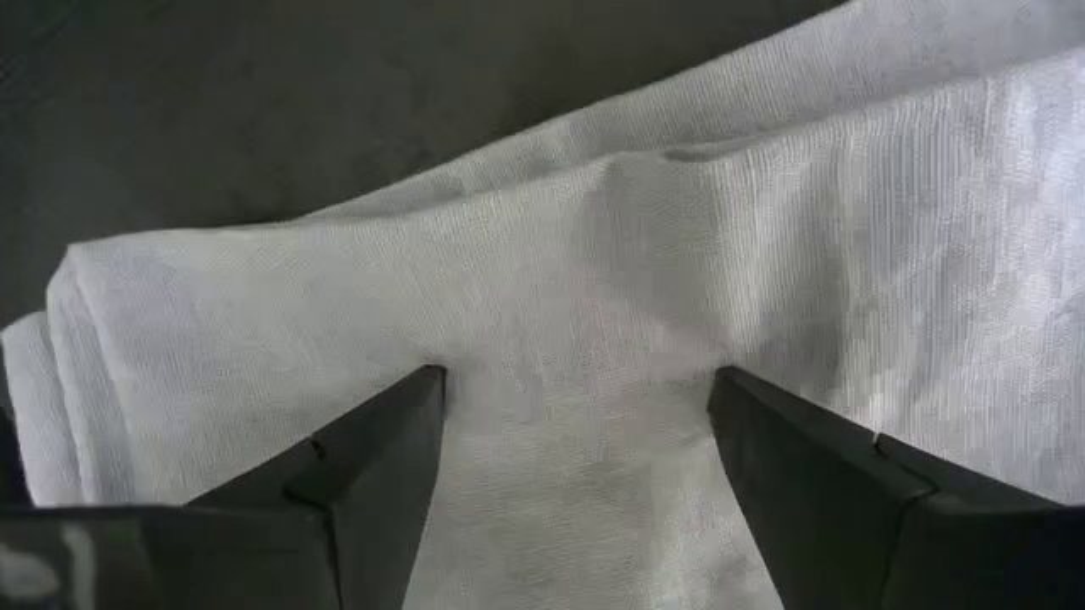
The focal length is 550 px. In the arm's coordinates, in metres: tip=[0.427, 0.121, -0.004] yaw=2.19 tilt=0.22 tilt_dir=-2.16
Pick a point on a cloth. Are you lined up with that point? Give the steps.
Cloth: at (575, 321)
Going straight down, the gripper lands at: (590, 394)
Error right in the image ≈ -0.003 m
Error up in the image ≈ 0.015 m
Image right, in the arm's axes = (cos(yaw), sin(yaw)) = (cos(2.19), sin(2.19)) = (-0.580, 0.814)
Image up, in the arm's axes = (-sin(yaw), cos(yaw)) = (-0.814, -0.580)
Move = error right × image right + error up × image up = -0.003 × (-0.580, 0.814) + 0.015 × (-0.814, -0.580) = (-0.010, -0.011) m
Goal = tip + move = (0.427, 0.121) + (-0.010, -0.011) = (0.417, 0.110) m
Length of the move = √((-0.010)² + (-0.011)²) = 0.015 m
Lined up (within 0.02 m)? 0.015 < 0.02, so yes
